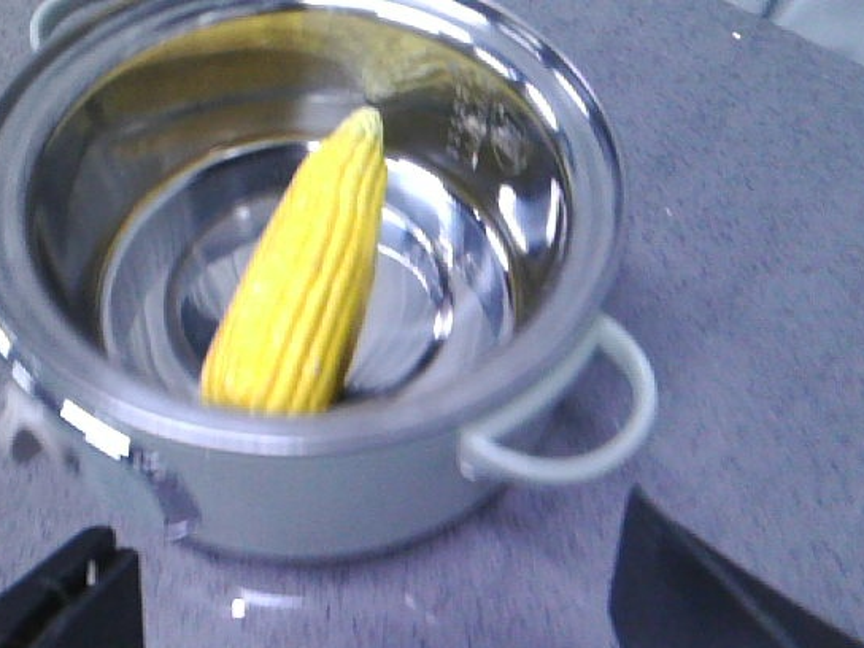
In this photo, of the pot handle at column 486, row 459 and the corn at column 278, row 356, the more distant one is the corn.
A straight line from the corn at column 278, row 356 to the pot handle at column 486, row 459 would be 91 millimetres long.
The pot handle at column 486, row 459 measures 34 millimetres across.
